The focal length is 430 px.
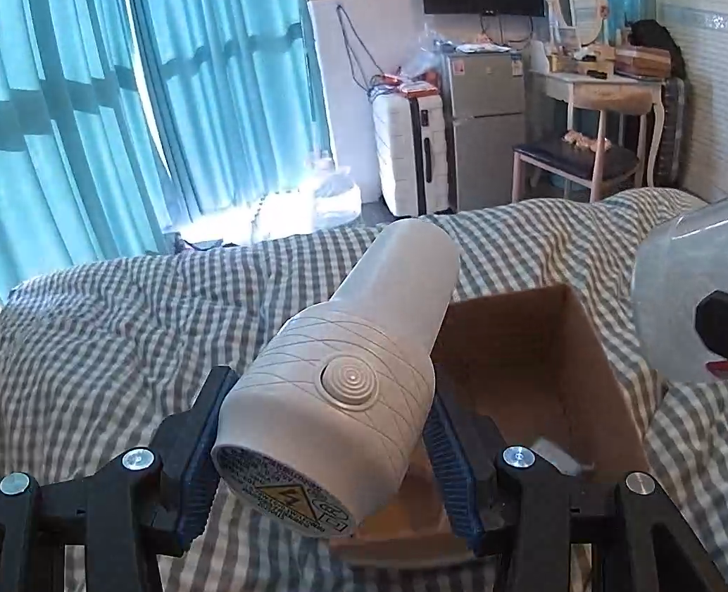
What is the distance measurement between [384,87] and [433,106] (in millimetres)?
302

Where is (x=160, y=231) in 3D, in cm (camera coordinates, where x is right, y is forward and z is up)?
(-89.9, 176.0, 27.9)

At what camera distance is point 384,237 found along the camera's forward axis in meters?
0.134

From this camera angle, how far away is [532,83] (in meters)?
2.008

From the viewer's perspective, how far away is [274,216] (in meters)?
1.893

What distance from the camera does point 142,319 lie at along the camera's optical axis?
1.786ft

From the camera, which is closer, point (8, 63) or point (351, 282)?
point (351, 282)

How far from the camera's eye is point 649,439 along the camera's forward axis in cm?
31.3

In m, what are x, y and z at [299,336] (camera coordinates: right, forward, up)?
(-0.013, 0.090, -0.009)

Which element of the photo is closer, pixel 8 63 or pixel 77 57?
pixel 8 63

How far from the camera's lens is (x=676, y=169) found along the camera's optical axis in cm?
209.0

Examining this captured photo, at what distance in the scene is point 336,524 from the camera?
0.256ft

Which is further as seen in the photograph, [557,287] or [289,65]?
[289,65]

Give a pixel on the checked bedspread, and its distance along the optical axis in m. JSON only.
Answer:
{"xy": [96, 347], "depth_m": 0.455}

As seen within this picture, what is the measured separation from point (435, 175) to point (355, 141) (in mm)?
529

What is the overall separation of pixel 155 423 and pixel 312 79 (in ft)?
6.896

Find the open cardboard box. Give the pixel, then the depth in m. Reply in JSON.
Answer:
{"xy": [540, 375], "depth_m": 0.406}

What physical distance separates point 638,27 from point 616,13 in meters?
0.163

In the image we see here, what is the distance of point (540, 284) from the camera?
19.56 inches
